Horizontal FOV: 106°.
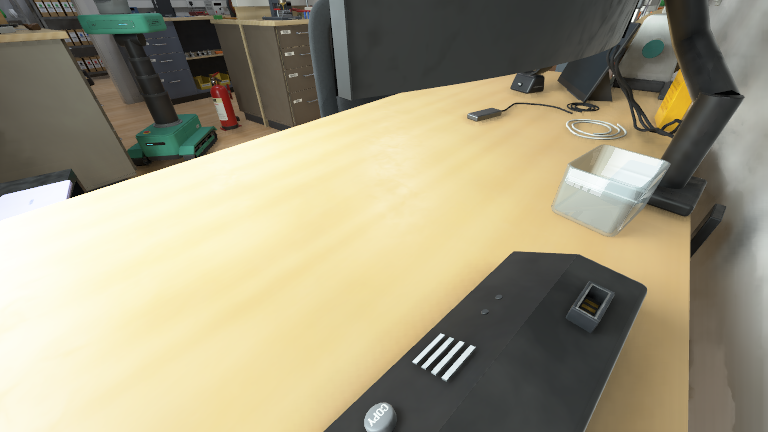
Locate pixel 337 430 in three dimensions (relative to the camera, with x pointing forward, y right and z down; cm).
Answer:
(16.9, -2.7, 12.4)

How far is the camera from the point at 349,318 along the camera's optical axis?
26.8 cm

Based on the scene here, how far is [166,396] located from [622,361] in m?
0.352

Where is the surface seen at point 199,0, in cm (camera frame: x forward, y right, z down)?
(380.3, -239.8, -280.1)

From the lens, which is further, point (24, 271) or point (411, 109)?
point (411, 109)

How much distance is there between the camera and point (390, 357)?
0.238 meters

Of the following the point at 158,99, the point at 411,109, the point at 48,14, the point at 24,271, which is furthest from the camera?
the point at 48,14

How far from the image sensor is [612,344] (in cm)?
18.2

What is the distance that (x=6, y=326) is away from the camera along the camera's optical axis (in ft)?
0.872

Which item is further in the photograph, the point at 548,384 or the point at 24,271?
the point at 24,271

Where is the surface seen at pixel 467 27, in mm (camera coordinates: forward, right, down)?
(280, 80, -180)

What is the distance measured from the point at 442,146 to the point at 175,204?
1.533 feet

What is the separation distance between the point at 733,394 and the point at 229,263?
0.546 metres

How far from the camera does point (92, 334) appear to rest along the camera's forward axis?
258 millimetres

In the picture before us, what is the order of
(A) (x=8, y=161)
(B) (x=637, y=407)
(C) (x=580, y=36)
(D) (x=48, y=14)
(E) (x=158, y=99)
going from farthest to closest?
(D) (x=48, y=14)
(E) (x=158, y=99)
(A) (x=8, y=161)
(C) (x=580, y=36)
(B) (x=637, y=407)

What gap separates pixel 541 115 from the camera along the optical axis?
2.427ft

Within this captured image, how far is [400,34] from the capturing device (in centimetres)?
25.3

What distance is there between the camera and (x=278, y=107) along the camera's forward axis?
2.634 meters

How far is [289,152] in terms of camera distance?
0.572 metres

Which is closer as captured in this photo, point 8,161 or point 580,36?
point 580,36

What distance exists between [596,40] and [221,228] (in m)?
0.606

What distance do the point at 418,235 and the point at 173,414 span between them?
27.3 cm

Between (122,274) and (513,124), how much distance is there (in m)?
0.748
